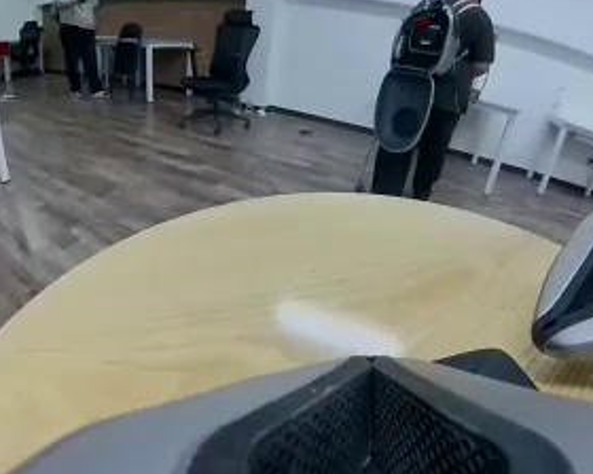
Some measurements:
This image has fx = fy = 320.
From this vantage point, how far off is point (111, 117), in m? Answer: 3.14 metres
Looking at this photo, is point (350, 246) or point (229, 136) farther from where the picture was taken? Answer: Point (229, 136)
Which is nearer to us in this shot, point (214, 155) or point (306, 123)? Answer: Point (214, 155)
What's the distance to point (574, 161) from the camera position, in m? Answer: 2.68 metres
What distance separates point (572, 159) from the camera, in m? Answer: 2.68 metres
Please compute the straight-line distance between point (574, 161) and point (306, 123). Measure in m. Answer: 3.19 metres
